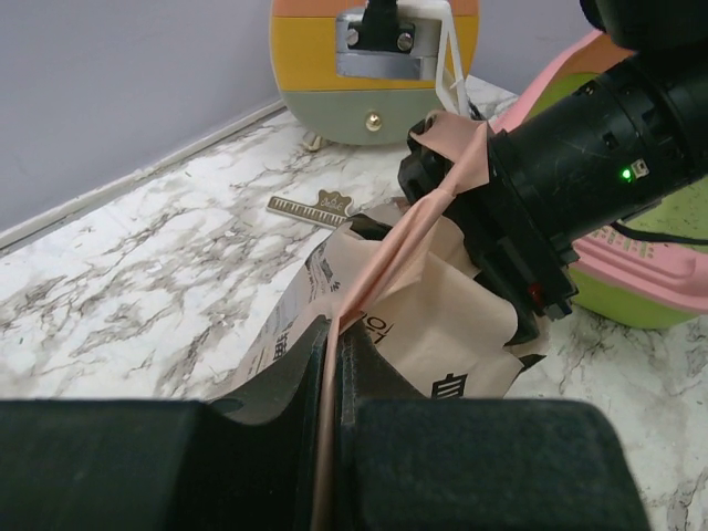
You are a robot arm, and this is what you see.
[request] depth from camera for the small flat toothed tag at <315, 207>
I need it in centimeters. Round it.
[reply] 50 centimeters.
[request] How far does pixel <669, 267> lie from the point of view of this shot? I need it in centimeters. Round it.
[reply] 35 centimeters.
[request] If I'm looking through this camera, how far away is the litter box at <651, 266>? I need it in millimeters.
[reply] 351 millimeters.
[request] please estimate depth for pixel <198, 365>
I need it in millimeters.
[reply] 383 millimeters.
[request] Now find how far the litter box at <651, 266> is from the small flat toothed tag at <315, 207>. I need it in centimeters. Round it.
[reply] 33 centimeters.
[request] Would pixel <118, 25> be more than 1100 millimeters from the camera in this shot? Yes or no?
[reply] No.
